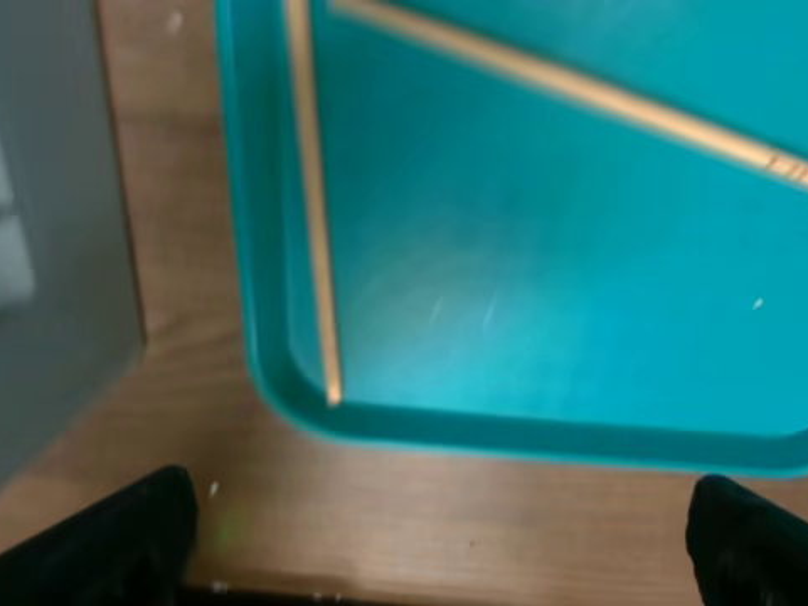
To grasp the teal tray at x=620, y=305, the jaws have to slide right.
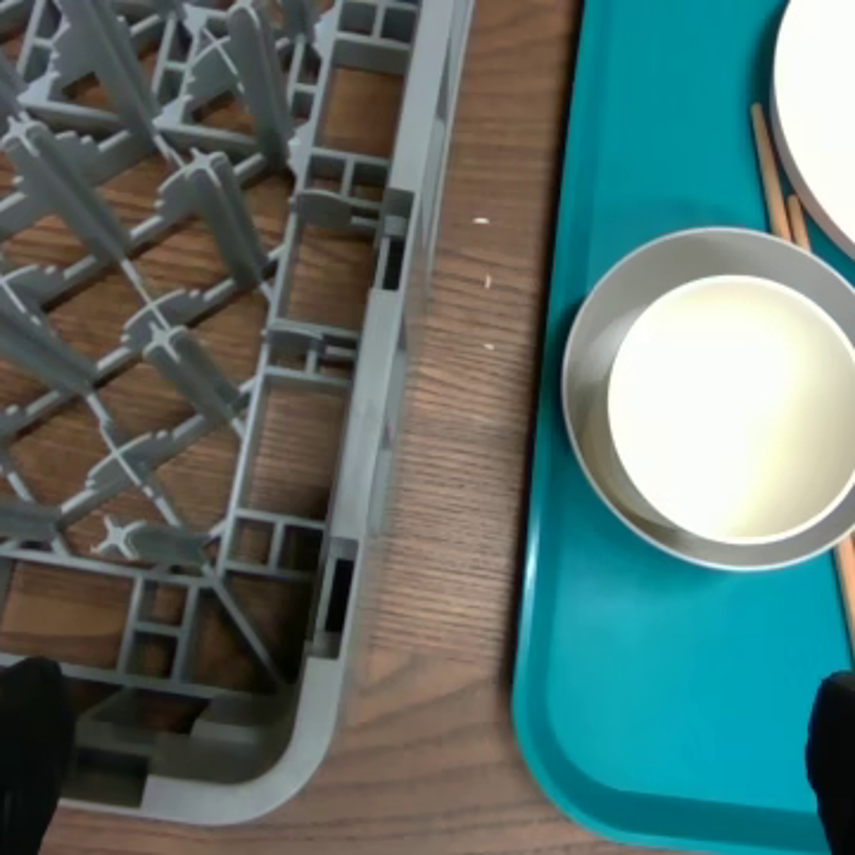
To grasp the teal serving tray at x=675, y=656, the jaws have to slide right.
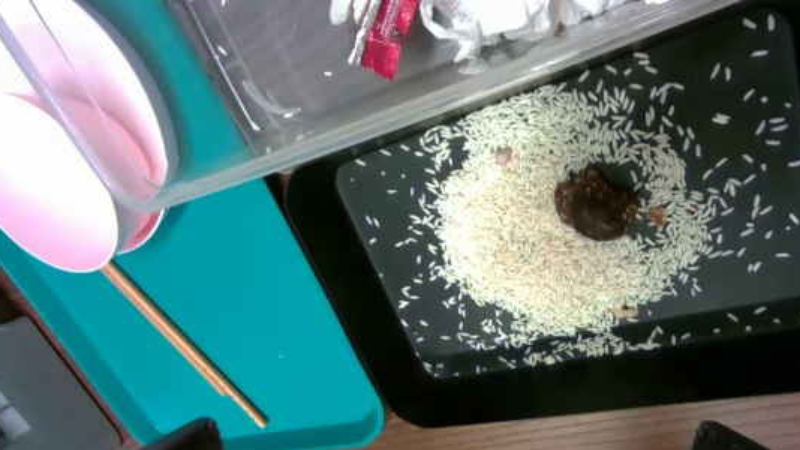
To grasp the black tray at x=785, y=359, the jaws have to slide right.
